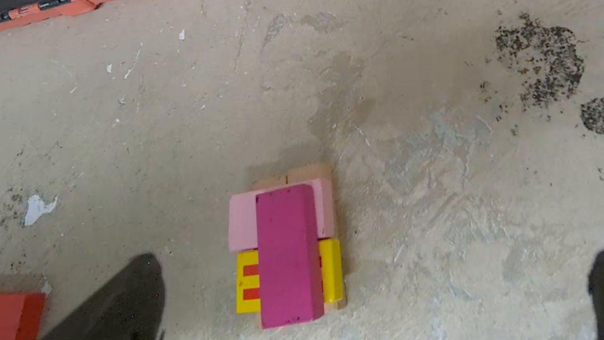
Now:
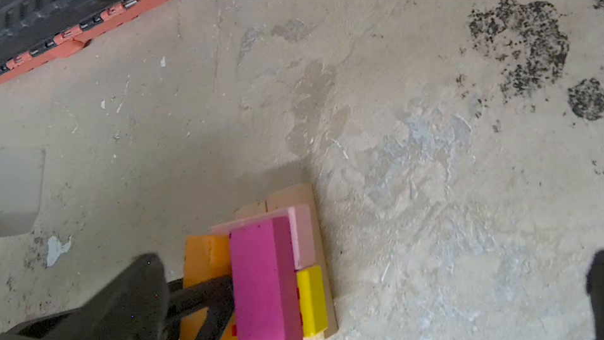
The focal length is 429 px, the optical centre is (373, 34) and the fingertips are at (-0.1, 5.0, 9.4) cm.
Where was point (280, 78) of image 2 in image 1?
[306, 64]
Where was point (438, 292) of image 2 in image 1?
[449, 275]
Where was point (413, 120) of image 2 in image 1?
[436, 117]
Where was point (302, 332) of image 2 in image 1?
[323, 296]
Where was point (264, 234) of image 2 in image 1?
[292, 199]
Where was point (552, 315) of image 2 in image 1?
[554, 301]
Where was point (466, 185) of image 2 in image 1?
[482, 180]
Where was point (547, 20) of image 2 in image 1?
[566, 44]
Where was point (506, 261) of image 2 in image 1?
[515, 250]
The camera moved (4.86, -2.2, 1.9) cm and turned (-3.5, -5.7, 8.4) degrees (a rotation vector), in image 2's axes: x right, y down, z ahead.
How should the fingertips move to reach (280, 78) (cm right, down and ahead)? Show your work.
In image 1: (306, 64)
Lens distortion: small
With the camera's turn undone = (306, 64) rotated by (3.5, 5.7, -8.4) degrees = (352, 44)
Disparity in x = 352 - 280 = 72 px
Pixels from centre = 352 - 373 = -21 px
Depth = (focal length * move right - pixels from centre * move ahead) / disparity = (429 * 4.86 - (-21) * 1.9) / 72 = (2084.94 - (-39.9)) / 72 = 2124.84 / 72 = 29.5 cm
Right of the camera ~ -6.4 cm
Down from the camera ~ 2.8 cm
From the fingertips = (right, down, depth) - fingertips = (-6.4, 2.8, 29.5) - (-0.1, 5.0, 9.4) = (-6.3, -2.2, 20.1) cm
Between the fingers? no
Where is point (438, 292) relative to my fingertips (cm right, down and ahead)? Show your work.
In image 1: (449, 275)
Lens distortion: small
With the camera's turn undone = (449, 275) rotated by (3.5, 5.7, -8.4) degrees = (523, 231)
Disparity in x = 523 - 438 = 85 px
Pixels from centre = 523 - 373 = 150 px
Depth = (focal length * move right - pixels from centre * move ahead) / disparity = (429 * 4.86 - 150 * 1.9) / 85 = (2084.94 - 285) / 85 = 1799.94 / 85 = 21.2 cm
Right of the camera ~ 3.2 cm
Down from the camera ~ 12.0 cm
From the fingertips = (right, down, depth) - fingertips = (3.2, 12.0, 21.2) - (-0.1, 5.0, 9.4) = (3.3, 7.0, 11.8) cm
Between the fingers? no
